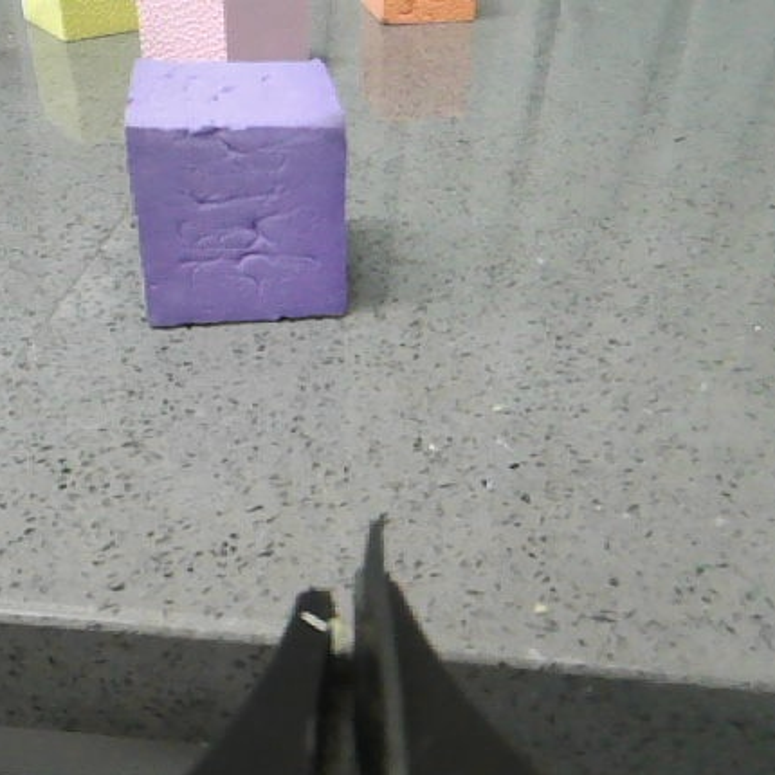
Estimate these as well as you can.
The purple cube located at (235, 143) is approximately 6cm in width.
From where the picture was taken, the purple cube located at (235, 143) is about 23cm away.
